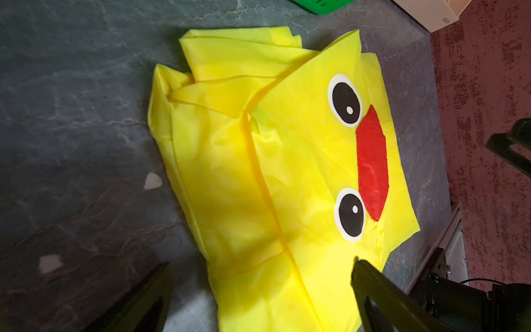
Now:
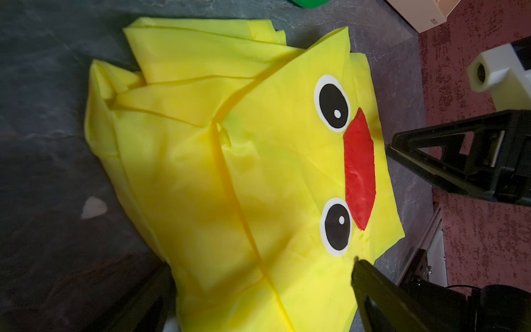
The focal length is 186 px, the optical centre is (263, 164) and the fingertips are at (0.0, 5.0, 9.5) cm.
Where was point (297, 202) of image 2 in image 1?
[314, 188]
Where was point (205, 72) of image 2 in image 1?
[237, 73]
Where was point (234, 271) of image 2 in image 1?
[258, 241]
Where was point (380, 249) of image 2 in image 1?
[394, 241]
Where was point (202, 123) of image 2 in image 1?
[235, 114]
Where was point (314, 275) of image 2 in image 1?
[330, 255]
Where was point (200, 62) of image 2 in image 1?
[233, 64]
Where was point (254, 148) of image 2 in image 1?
[278, 136]
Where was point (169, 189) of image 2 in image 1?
[208, 168]
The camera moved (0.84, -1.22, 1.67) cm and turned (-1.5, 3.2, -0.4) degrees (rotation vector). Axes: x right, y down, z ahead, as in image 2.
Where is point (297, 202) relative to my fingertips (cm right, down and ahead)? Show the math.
In image 1: (314, 188)
Lens distortion: small
Corrected for the turn = (314, 188) rotated by (1.5, -3.2, 0.4) degrees = (303, 183)
Parallax in y = 183 - 202 = -19 px
Pixels from centre = 183 - 164 = 19 px
Depth = (focal length × move down - pixels from centre × move ahead) / parallax = (186 × (-1.22) - 19 × 1.67) / (-19) = (-226.92 - 31.73) / (-19) = -258.65 / (-19) = 13.6 cm
Right of the camera ≈ 2.5 cm
Down from the camera ≈ 2.6 cm
Offset = (right, down, depth) - fingertips = (2.5, 2.6, 13.6) - (0.0, 5.0, 9.5) = (2.5, -2.4, 4.1) cm
Between the fingers? no
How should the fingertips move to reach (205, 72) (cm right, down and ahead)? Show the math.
In image 1: (237, 73)
Lens distortion: small
Corrected for the turn = (237, 73) rotated by (1.5, -3.2, 0.4) degrees = (227, 66)
Parallax in x = 227 - 205 = 22 px
Pixels from centre = 227 - 263 = -36 px
Depth = (focal length × move right - pixels from centre × move ahead) / parallax = (186 × 0.84 - (-36) × 1.67) / 22 = (156.24 - (-60.12)) / 22 = 216.36 / 22 = 9.8 cm
Right of the camera ≈ -3.1 cm
Down from the camera ≈ -4.5 cm
Offset = (right, down, depth) - fingertips = (-3.1, -4.5, 9.8) - (0.0, 5.0, 9.5) = (-3.1, -9.5, 0.3) cm
Between the fingers? no
